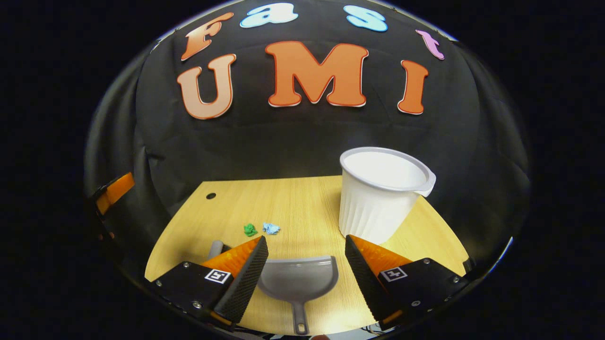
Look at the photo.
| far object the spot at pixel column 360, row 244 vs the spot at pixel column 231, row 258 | spot at pixel column 360, row 244 |
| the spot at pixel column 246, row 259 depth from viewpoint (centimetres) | 9 |
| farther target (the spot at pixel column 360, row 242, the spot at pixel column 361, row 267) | spot at pixel column 360, row 242 |
